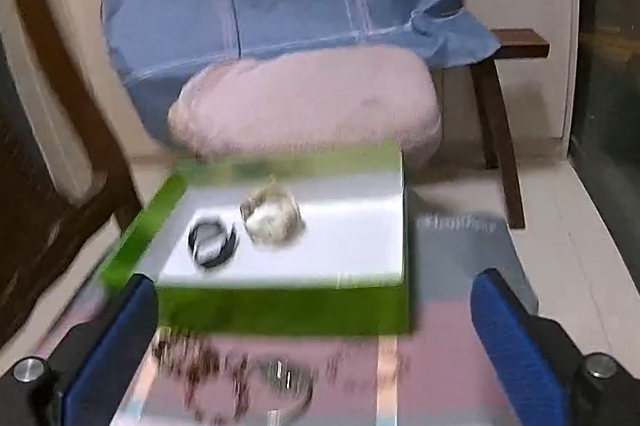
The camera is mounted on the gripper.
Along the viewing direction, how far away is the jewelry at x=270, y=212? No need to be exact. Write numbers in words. Forty-seven centimetres.
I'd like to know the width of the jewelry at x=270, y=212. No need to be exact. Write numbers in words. Seven centimetres.
